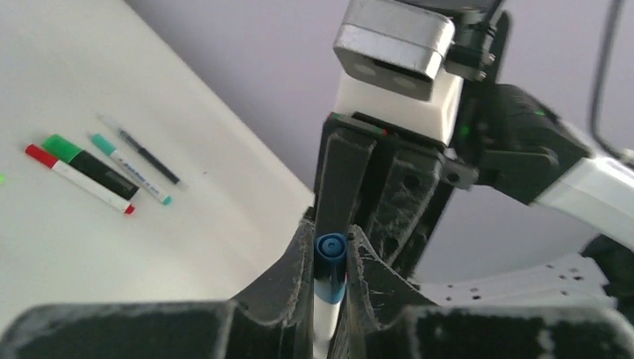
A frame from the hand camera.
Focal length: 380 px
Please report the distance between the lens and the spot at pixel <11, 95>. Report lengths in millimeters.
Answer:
~423 millimeters
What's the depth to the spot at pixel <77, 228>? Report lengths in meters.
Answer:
~0.380 meters
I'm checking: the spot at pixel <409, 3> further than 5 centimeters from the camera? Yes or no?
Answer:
yes
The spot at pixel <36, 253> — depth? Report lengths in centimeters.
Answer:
~34.4 centimeters
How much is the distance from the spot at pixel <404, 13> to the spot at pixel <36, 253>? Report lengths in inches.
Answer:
~14.7 inches
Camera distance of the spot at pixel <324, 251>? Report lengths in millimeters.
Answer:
~126 millimeters
